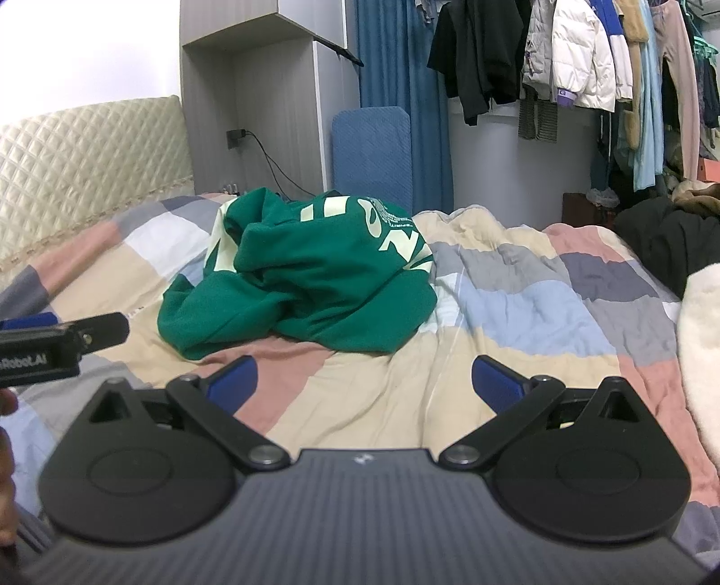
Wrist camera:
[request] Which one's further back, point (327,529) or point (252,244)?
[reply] point (252,244)
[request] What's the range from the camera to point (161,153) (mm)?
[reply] 1044
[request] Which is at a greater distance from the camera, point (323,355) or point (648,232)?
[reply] point (648,232)
